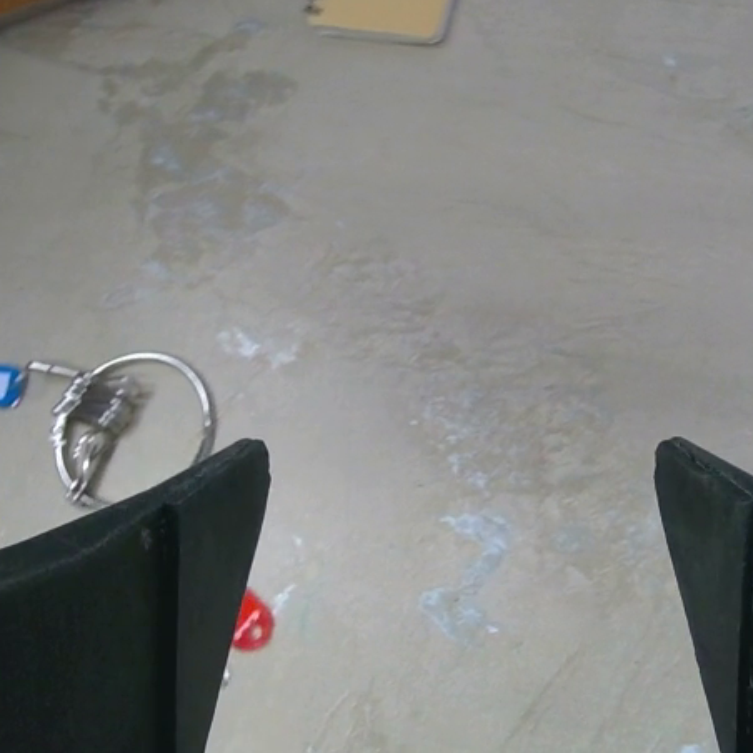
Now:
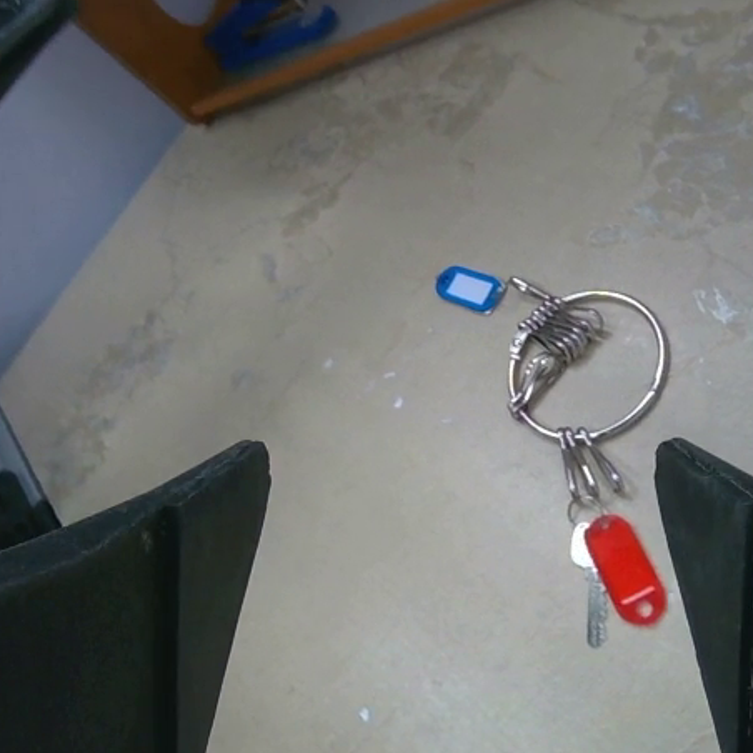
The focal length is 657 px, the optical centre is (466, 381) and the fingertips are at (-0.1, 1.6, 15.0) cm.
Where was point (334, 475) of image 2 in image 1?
out of view
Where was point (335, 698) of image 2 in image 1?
out of view
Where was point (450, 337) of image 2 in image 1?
out of view
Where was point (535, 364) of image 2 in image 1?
[83, 444]
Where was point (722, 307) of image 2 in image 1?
[245, 343]
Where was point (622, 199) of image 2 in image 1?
[126, 257]
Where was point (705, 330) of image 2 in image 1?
[237, 368]
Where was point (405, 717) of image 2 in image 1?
out of view
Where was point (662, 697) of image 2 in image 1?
[292, 700]
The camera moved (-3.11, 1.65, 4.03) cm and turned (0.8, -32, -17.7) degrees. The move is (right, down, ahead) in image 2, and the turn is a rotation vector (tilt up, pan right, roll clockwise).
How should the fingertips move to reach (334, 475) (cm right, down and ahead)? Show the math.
Same point in image 1: out of view, so can't triangulate
Depth by eye ~ 39.0 cm
Right of the camera = (x - centre x) * depth / focal length = (334 - 466) * 39.0 / 657 = -7.8 cm
Down from the camera = (y - centre y) * depth / focal length = (475 - 381) * 39.0 / 657 = 5.6 cm
From the fingertips = (right, down, depth) - fingertips = (-7.8, 5.6, 39.0) - (-0.1, 1.6, 15.0) = (-7.7, 4.0, 24.0) cm
Between the fingers? no
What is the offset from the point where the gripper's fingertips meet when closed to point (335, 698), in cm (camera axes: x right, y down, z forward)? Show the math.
Same point in image 1: out of view, so can't triangulate
Depth by eye ~ 32.9 cm
Right of the camera = (x - centre x) * depth / focal length = (335 - 466) * 32.9 / 657 = -6.6 cm
Down from the camera = (y - centre y) * depth / focal length = (698 - 381) * 32.9 / 657 = 15.9 cm
From the fingertips = (right, down, depth) - fingertips = (-6.6, 15.9, 32.9) - (-0.1, 1.6, 15.0) = (-6.5, 14.3, 17.9) cm
Between the fingers? no
